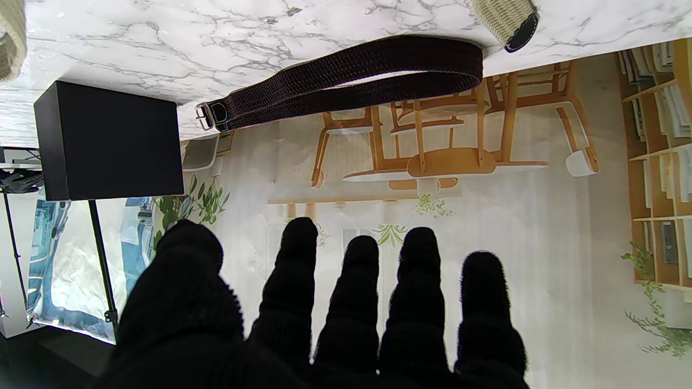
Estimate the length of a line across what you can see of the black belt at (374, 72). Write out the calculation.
True size ≈ 35.7 cm
Opposite edges: (221, 98), (482, 55)
Size in the image = √((482 − 221)² + (98 − 55)²) = 265 px
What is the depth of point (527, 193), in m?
0.588
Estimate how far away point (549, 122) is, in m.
0.582
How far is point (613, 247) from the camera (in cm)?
53.9
